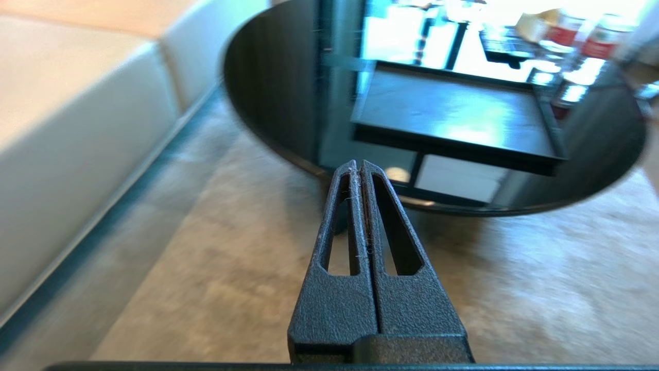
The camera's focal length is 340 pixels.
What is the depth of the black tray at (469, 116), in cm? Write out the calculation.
Physical size: about 37.8 cm
Opposite edges: (358, 97), (561, 133)
Size in pixels = sqrt((561 - 358)^2 + (133 - 97)^2) = 206 px
Depth = focal length * physical size / size in pixels = 340 * 37.8 / 206 = 62.4 cm
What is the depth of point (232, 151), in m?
1.21
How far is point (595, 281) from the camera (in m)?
0.91
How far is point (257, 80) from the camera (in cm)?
69.6
